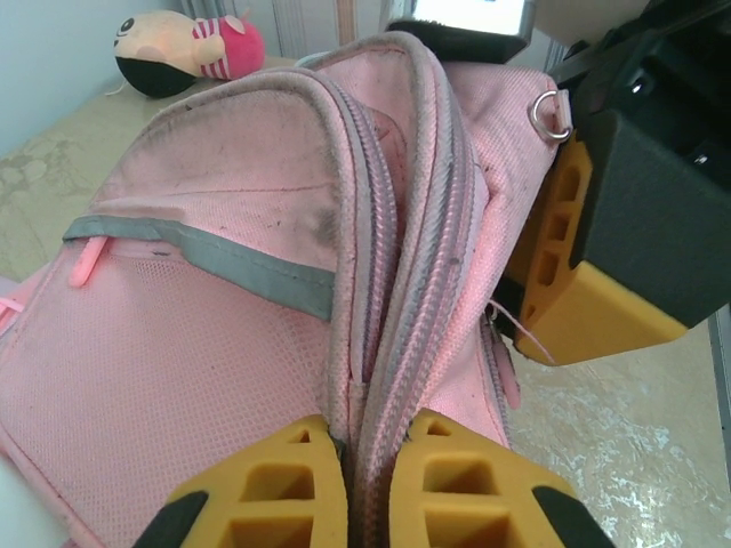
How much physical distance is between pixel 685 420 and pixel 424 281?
0.910 feet

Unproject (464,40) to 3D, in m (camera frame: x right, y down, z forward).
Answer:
(0.030, -0.067, 0.128)

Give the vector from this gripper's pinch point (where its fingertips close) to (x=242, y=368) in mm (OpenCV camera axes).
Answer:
(-41, -1, 58)

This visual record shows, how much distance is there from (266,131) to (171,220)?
0.066 m

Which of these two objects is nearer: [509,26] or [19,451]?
[509,26]

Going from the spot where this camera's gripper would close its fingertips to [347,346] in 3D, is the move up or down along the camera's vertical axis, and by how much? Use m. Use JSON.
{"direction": "up", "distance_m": 0.020}

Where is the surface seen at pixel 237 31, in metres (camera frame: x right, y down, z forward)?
(-0.154, -0.297, 0.548)

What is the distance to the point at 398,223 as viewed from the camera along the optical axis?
0.293 feet

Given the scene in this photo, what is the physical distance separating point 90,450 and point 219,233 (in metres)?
0.102

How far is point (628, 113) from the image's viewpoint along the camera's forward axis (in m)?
0.110

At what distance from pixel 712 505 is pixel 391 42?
0.934 feet

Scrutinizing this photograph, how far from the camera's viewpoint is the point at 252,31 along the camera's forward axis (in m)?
0.566

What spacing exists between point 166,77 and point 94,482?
1.691ft

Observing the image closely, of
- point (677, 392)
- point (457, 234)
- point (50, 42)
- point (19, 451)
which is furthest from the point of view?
point (50, 42)

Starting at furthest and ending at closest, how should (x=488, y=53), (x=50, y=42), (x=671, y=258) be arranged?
(x=50, y=42)
(x=488, y=53)
(x=671, y=258)

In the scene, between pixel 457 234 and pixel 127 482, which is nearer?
pixel 457 234

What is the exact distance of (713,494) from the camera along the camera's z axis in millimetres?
239

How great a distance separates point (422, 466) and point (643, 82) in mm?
106

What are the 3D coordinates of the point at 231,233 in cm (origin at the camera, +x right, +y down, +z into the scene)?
(-4.7, -1.4, 16.2)

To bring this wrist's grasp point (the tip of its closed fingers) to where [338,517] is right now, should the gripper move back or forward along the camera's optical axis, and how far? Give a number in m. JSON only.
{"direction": "back", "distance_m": 0.036}

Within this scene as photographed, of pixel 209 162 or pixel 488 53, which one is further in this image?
pixel 209 162

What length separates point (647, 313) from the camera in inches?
4.33

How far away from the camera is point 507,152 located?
4.04 inches

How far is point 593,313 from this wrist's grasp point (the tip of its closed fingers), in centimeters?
6.7

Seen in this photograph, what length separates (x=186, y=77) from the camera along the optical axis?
56.3 centimetres

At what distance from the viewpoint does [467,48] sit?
0.131 m

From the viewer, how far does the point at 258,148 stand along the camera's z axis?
0.155 m
